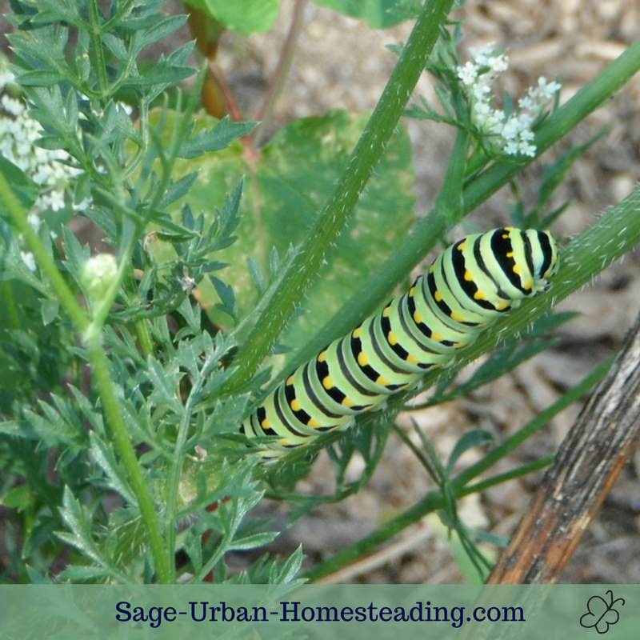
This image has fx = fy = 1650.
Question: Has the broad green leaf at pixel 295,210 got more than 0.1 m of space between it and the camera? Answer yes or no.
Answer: Yes

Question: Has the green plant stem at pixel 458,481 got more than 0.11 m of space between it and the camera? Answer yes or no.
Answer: Yes

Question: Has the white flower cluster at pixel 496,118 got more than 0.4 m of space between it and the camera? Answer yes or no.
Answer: No

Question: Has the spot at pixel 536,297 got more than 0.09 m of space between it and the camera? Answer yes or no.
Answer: Yes

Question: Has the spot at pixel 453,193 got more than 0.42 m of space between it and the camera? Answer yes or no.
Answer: No

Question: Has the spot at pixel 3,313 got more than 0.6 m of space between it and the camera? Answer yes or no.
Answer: No

